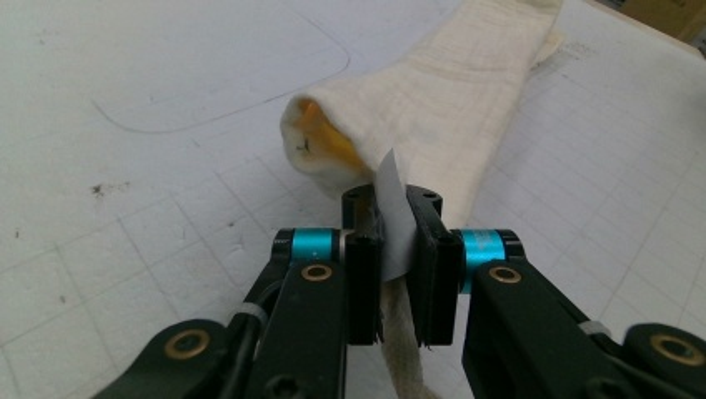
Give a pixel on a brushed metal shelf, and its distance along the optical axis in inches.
Not found
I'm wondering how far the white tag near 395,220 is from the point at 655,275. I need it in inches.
5.8
